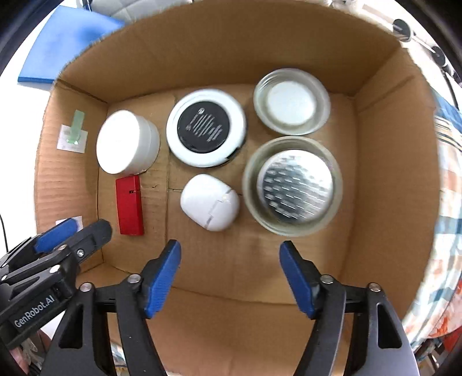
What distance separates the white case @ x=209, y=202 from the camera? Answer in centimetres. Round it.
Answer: The range from the camera to the white case @ x=209, y=202 is 14 centimetres.
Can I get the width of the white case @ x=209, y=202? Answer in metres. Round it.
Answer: A gripper closing on the white case @ x=209, y=202 needs an opening of about 0.05 metres.
